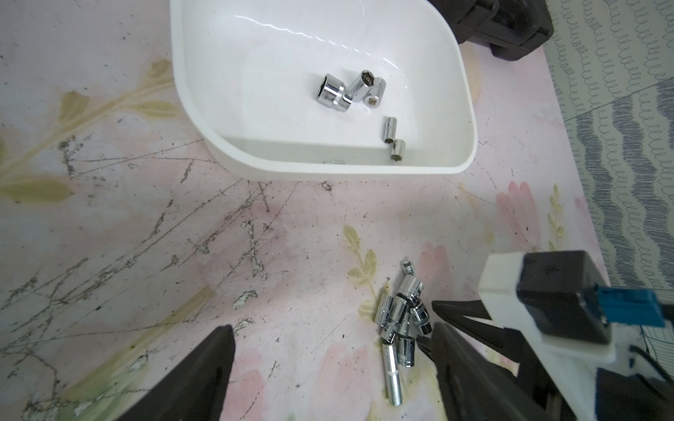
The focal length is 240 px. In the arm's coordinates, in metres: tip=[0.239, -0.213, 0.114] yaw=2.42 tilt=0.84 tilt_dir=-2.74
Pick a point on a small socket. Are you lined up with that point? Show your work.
Small socket: at (391, 121)
Going straight down, the gripper lands at: (276, 308)
Error right in the image ≈ 0.110 m
Error up in the image ≈ 0.173 m
Image right, in the arm's axes = (cos(yaw), sin(yaw)) = (cos(2.42), sin(2.42)) = (-0.751, 0.661)
Image up, in the arm's axes = (-sin(yaw), cos(yaw)) = (-0.661, -0.751)
Move = error right × image right + error up × image up = 0.110 × (-0.751, 0.661) + 0.173 × (-0.661, -0.751) = (-0.197, -0.057) m
New position = tip + move = (0.239, -0.213) + (-0.197, -0.057) = (0.042, -0.270) m
Length of the move = √((-0.197)² + (-0.057)²) = 0.205 m
Lined up (within 0.02 m)? 0.205 ≥ 0.02, so no
